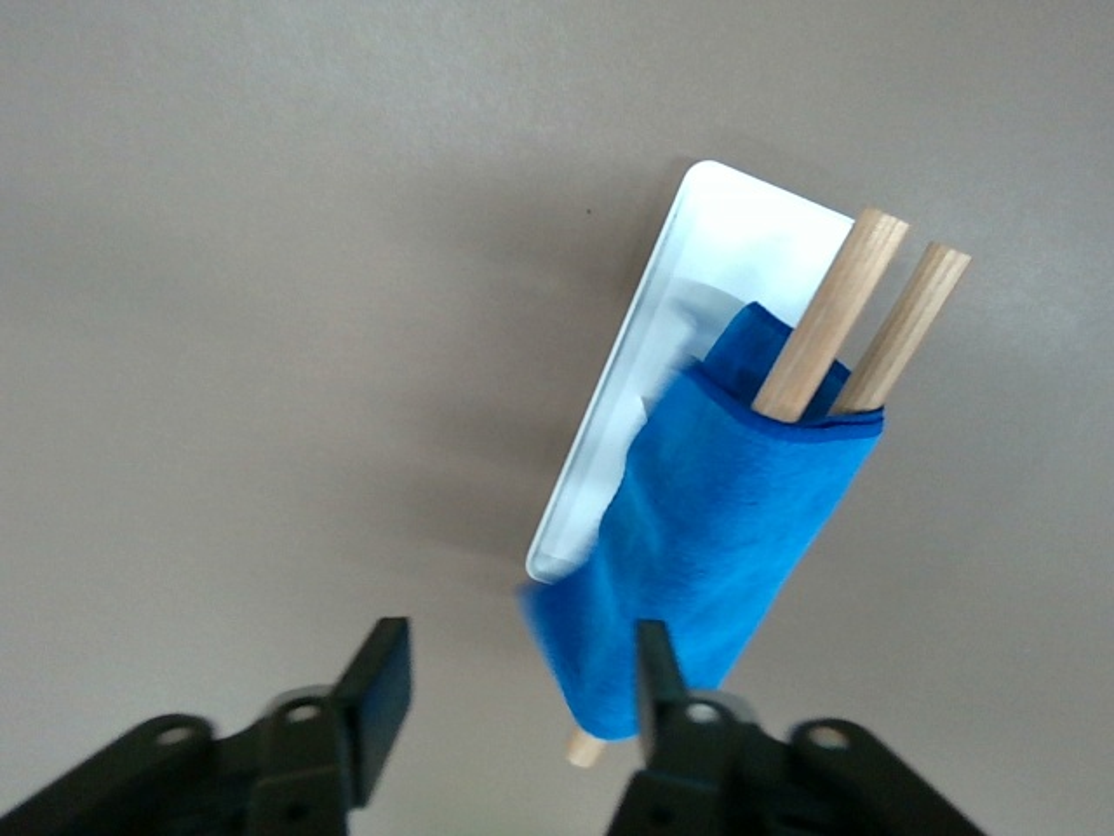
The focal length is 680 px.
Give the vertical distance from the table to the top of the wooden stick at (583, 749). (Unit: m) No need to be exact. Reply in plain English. The top of the wooden stick at (583, 749) is 0.13 m above the table.
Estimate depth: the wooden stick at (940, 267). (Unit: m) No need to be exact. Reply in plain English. The depth of the wooden stick at (940, 267) is 0.23 m.
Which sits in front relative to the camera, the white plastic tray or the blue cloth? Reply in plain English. Between the white plastic tray and the blue cloth, the one more in the foreground is the blue cloth.
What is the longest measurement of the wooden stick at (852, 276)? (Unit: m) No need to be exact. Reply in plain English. In the real world, the longest dimension of the wooden stick at (852, 276) is about 0.07 m.
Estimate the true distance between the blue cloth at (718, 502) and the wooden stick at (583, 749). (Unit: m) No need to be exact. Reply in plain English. distance from the blue cloth at (718, 502) to the wooden stick at (583, 749) is roughly 0.13 m
